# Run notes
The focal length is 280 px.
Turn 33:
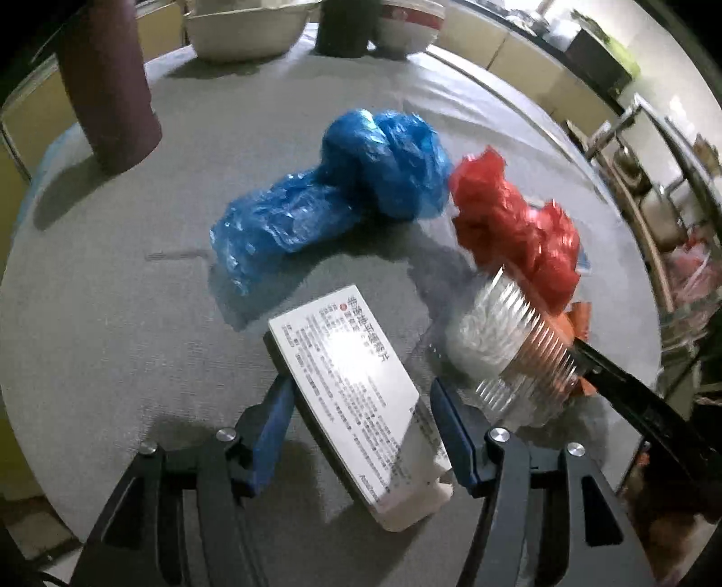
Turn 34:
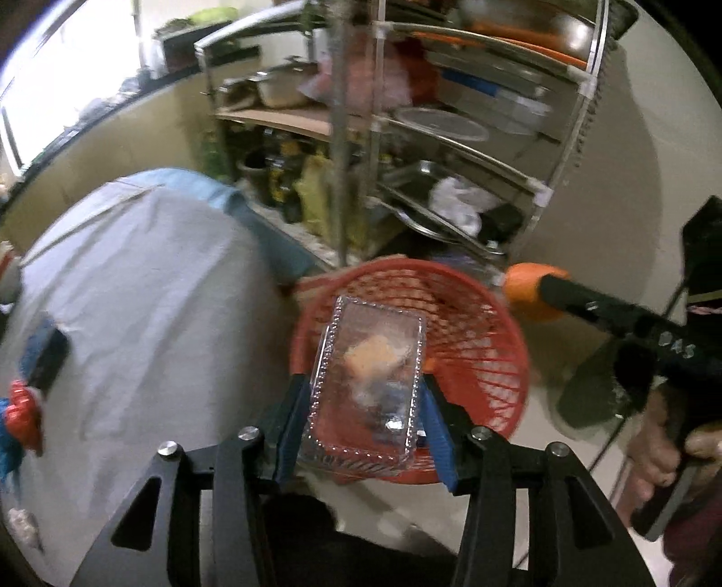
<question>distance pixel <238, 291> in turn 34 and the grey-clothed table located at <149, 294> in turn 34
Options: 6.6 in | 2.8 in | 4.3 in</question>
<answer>4.3 in</answer>
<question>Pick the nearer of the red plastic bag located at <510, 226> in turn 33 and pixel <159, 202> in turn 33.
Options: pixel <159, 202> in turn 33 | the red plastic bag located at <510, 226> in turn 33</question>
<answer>the red plastic bag located at <510, 226> in turn 33</answer>
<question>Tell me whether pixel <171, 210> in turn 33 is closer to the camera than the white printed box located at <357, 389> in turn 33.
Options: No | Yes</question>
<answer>No</answer>
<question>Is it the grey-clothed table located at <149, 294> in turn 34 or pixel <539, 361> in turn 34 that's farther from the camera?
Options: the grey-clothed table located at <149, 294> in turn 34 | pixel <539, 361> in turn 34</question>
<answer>pixel <539, 361> in turn 34</answer>
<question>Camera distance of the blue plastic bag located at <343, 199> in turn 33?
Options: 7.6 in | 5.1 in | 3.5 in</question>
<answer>5.1 in</answer>
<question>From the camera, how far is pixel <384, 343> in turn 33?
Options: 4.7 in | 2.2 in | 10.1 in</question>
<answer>4.7 in</answer>
